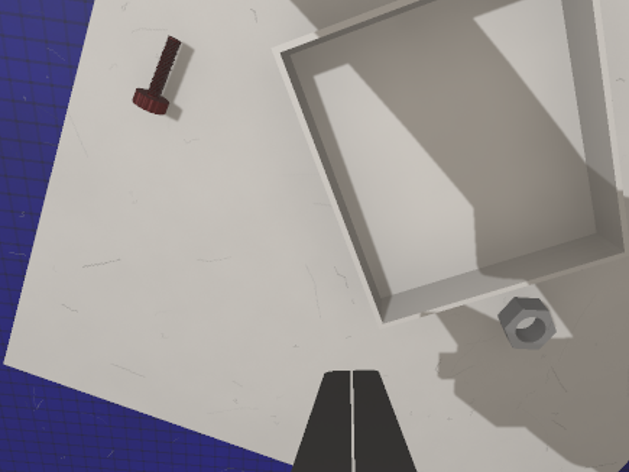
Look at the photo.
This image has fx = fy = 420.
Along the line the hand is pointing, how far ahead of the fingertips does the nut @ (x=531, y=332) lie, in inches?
4.3 inches
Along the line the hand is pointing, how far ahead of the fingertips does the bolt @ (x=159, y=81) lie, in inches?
4.3 inches
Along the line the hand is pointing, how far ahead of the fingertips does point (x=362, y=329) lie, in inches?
4.6 inches
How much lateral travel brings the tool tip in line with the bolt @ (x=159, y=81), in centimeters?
left: 8.4 centimeters
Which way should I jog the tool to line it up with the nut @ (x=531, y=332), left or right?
right
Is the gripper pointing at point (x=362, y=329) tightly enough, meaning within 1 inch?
no
